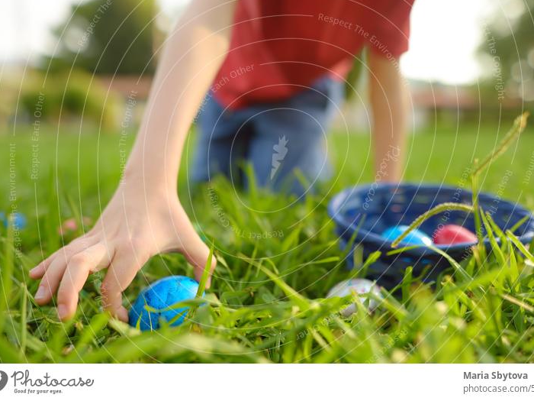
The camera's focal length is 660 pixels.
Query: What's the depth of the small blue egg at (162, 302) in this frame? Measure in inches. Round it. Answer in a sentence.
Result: Seen from the camera, the small blue egg at (162, 302) lies at a depth of 18 inches.
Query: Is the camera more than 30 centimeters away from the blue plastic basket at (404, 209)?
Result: yes
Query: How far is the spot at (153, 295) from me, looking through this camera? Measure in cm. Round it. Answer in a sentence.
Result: In this image, the depth of the spot at (153, 295) is roughly 46 centimeters.
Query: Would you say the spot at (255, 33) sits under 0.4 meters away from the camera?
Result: no
